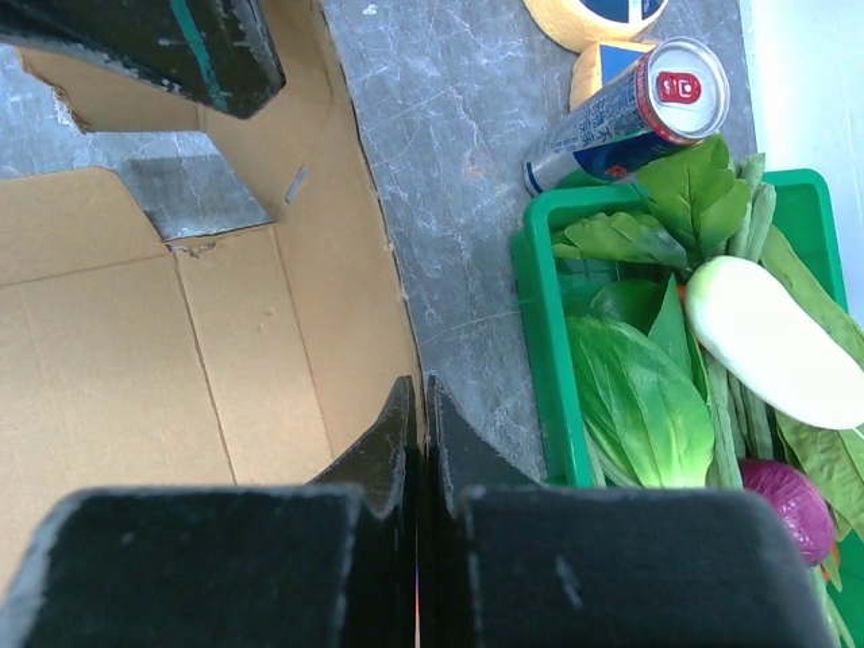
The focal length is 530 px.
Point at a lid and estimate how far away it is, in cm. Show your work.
Location: (689, 84)
Endpoints: (688, 39), (688, 138)
Apparent size = 138 − 39 = 99 px
Real size ≈ 5.1 cm
Depth = focal length × real size ÷ apparent size = 530 × 5.1 ÷ 99 = 27.3 cm
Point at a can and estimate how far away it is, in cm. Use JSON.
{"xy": [664, 104], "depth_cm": 25.8}
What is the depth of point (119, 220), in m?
0.30
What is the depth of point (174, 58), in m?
0.08
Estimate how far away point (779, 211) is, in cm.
40.2
